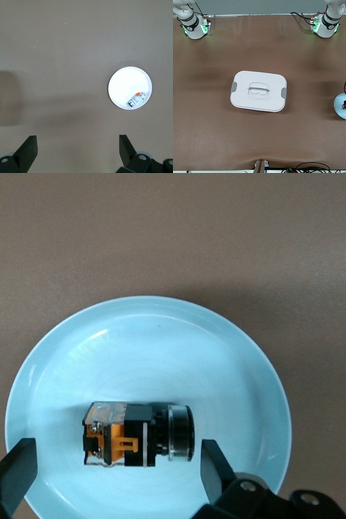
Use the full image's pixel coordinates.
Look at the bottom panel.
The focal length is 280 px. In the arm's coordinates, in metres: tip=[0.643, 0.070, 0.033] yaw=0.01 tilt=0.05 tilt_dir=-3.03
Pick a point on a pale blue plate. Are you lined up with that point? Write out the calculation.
Pale blue plate: at (69, 360)
Where the gripper would land: (119, 454)
Gap right in the image ≈ -0.035 m
Gap up in the image ≈ 0.052 m
Image right, in the arm's axes = (cos(yaw), sin(yaw)) = (cos(0.01), sin(0.01)) = (1.000, 0.010)
Image up, in the arm's axes = (-sin(yaw), cos(yaw)) = (-0.010, 1.000)
Move = gap right · image right + gap up · image up = -0.035 · (1.000, 0.010) + 0.052 · (-0.010, 1.000) = (-0.036, 0.052) m
New position = tip + move = (0.643, 0.070) + (-0.036, 0.052) = (0.607, 0.122) m
Length of the move = √((-0.036)² + 0.052²) = 0.063 m
Lined up (within 0.02 m)? 0.063 ≥ 0.02, so no
